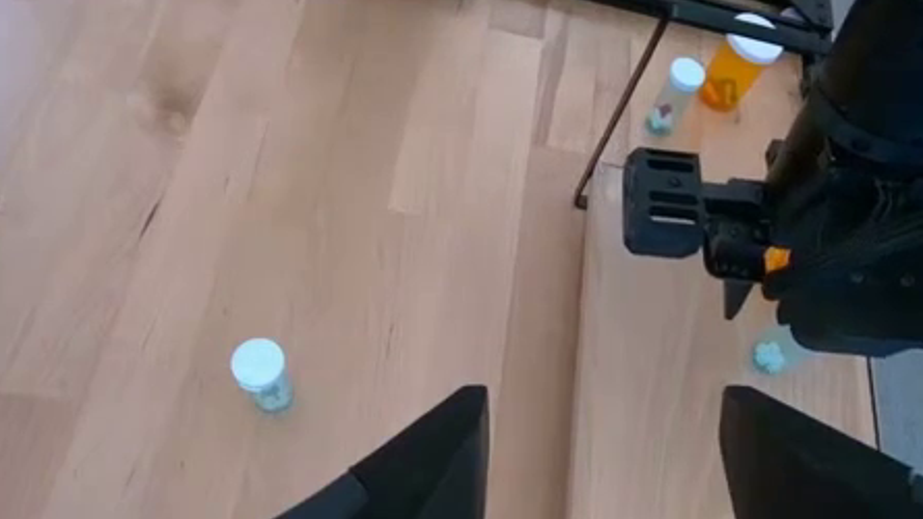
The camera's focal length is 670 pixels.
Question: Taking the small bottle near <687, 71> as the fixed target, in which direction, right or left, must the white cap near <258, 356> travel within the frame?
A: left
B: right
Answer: B: right

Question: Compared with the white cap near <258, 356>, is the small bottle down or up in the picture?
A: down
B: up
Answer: B: up

